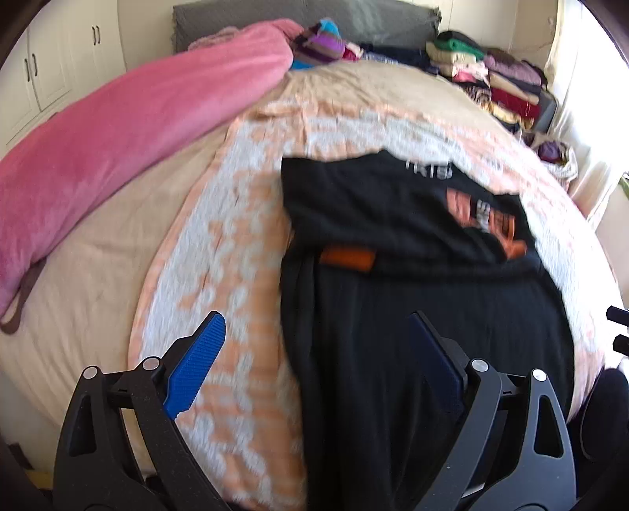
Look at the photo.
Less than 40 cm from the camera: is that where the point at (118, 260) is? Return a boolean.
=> true
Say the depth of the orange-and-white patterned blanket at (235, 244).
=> 24 cm
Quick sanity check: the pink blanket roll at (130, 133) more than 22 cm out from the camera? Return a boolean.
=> true
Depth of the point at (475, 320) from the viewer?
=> 19 cm
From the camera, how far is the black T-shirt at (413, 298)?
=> 21 cm
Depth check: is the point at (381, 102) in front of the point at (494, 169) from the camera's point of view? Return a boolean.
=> false
